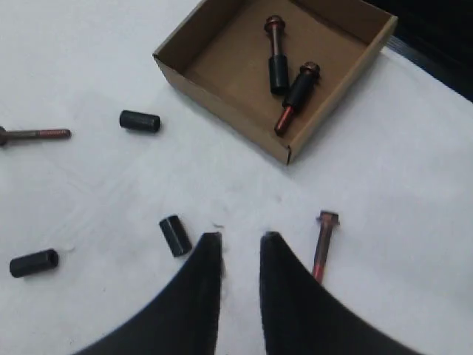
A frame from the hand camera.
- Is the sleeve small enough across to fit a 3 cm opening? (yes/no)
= yes
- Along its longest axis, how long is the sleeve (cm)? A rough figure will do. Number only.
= 3
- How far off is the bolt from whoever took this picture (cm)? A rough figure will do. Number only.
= 29
